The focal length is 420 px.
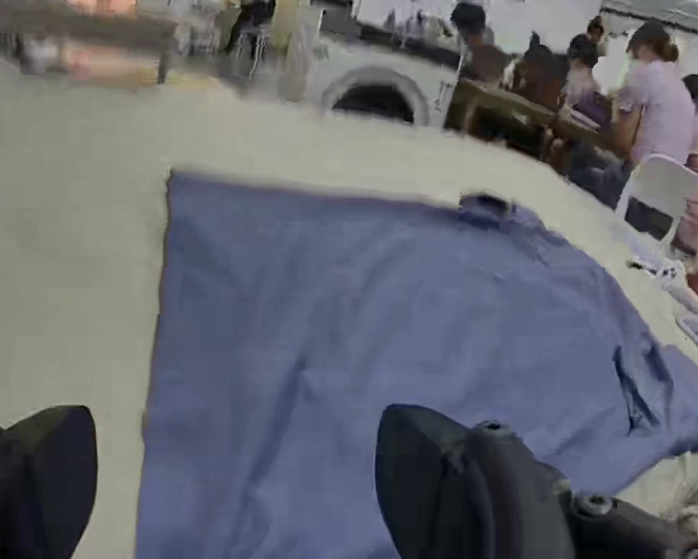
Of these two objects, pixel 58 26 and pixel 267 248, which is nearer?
pixel 267 248

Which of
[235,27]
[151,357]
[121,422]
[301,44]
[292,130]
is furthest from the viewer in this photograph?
[235,27]

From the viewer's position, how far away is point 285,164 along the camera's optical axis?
62.4 centimetres

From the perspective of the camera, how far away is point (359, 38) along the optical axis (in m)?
1.285

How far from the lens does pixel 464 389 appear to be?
0.322m

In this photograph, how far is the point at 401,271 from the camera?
17.28 inches

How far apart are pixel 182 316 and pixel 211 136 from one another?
0.449 meters

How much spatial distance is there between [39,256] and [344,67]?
129.8cm

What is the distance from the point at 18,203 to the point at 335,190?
41.3cm

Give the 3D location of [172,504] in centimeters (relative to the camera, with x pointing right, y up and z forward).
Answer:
(-8.5, -12.4, 19.1)

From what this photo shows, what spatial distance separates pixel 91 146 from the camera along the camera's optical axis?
0.474m

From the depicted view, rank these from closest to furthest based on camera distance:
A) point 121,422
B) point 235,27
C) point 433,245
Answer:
point 121,422, point 433,245, point 235,27

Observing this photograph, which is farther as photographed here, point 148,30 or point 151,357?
point 148,30

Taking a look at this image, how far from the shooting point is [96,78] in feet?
2.705

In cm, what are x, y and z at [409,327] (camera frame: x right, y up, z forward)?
(5.3, -4.2, 36.6)

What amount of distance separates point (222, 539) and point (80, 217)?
1.054 feet

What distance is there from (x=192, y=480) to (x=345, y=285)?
0.227m

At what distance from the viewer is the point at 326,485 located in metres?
0.229

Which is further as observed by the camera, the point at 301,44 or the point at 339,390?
the point at 301,44

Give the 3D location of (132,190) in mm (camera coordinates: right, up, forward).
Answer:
(-240, 97, 413)

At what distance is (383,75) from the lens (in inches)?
54.68

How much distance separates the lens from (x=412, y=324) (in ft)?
1.219

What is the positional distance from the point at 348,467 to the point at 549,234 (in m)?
0.583
